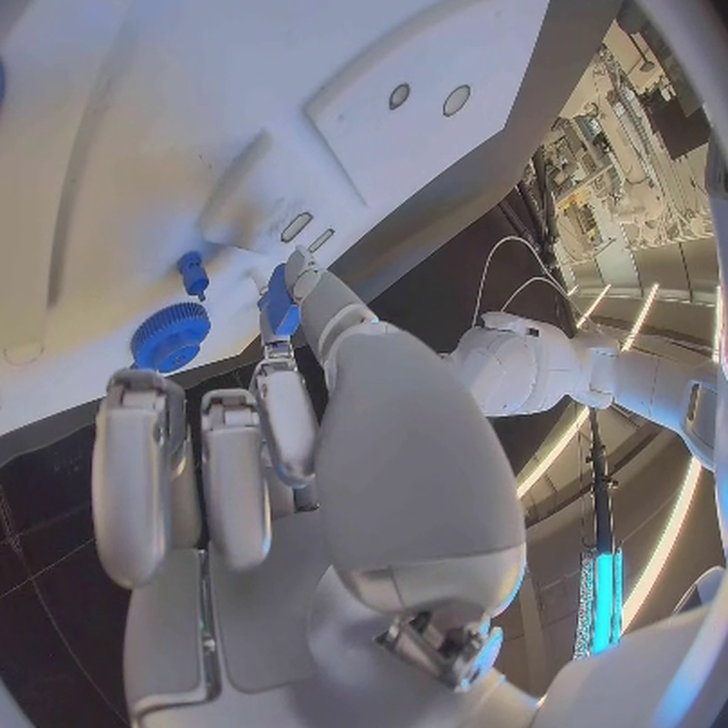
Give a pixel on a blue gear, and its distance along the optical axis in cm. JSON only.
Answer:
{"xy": [173, 336], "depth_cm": 12.9}

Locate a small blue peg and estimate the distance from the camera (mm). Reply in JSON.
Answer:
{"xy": [193, 269], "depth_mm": 105}

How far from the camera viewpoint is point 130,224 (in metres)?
0.062

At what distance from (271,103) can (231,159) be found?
0.99 inches

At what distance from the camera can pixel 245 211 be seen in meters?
0.102

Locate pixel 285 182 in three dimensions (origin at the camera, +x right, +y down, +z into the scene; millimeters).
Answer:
(-37, -73, 104)

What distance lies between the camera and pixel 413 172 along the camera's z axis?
0.170 m

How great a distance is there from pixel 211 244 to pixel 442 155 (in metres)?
0.181

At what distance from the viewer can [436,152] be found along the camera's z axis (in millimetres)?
158

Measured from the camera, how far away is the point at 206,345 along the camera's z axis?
0.694ft

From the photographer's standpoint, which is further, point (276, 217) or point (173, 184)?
point (276, 217)

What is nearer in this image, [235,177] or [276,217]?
[235,177]

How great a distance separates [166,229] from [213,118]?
0.159 ft

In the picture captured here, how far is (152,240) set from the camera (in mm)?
77

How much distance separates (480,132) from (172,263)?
24.5cm

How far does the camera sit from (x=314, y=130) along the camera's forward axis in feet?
0.301

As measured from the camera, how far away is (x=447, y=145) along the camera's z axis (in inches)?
6.14

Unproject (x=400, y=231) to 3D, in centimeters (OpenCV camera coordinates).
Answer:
(5.0, -13.6, 29.6)
